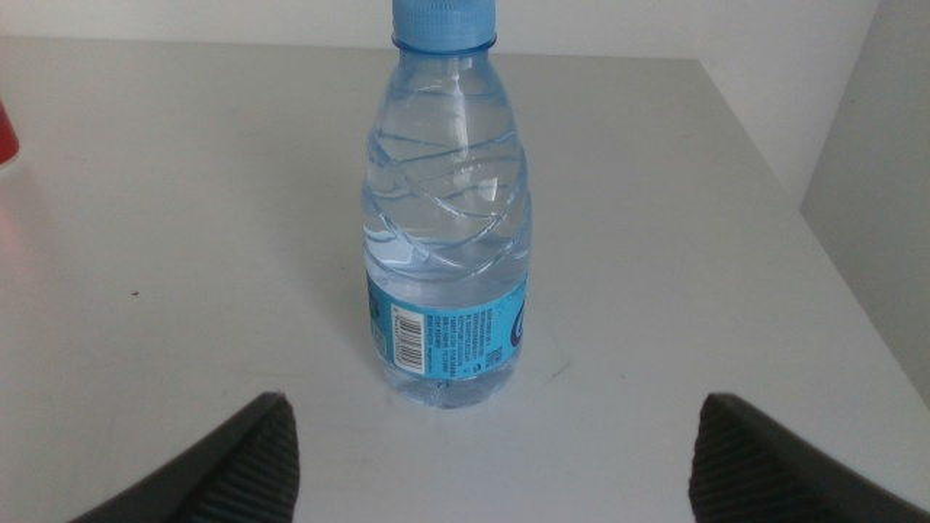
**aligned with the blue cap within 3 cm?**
no

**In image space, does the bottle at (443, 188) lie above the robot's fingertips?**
yes

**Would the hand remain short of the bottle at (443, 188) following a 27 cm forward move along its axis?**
no

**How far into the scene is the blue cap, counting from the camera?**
19.4 cm

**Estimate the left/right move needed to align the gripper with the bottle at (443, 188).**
left by 1.4 cm

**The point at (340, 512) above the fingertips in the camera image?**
no

